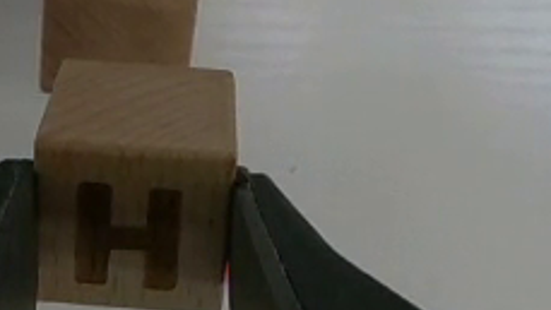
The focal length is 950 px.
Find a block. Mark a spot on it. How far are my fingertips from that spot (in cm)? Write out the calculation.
Where the fingertips would meet: at (129, 183), depth ≈ 14.9 cm
Block: at (138, 140), depth ≈ 13.2 cm
Ahead = object depth - fingertip depth = 13.2 - 14.9 = -1.7 cm
Right of the fingertips ≈ 0.2 cm
Down from the fingertips ≈ -0.8 cm
Total distance = √(ahead² + right² + down²) = √((-1.7)² + 0.2² + (-0.8)²) = 1.9 cm
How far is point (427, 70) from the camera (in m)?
0.255
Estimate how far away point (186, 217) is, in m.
0.134
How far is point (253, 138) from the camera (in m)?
0.267
